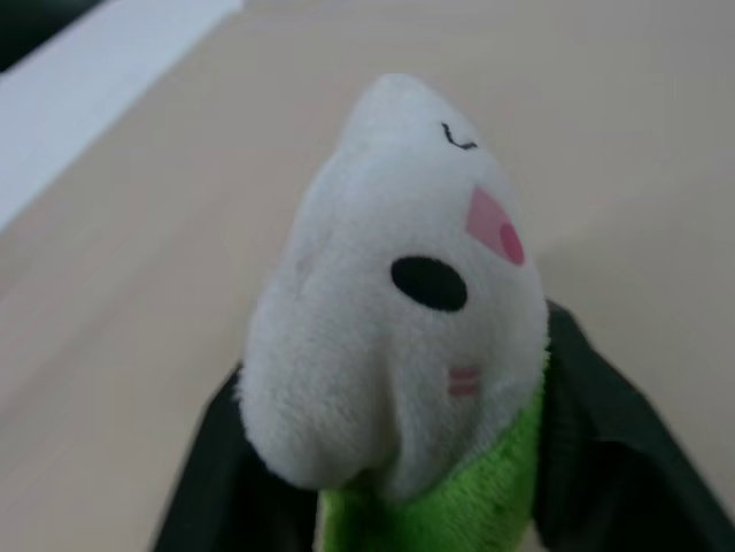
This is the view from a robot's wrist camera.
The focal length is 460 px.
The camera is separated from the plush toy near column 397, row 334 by 5.8 cm.
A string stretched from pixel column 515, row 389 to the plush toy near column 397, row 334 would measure 1.9 cm.
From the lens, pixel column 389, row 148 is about 7.5 cm away.
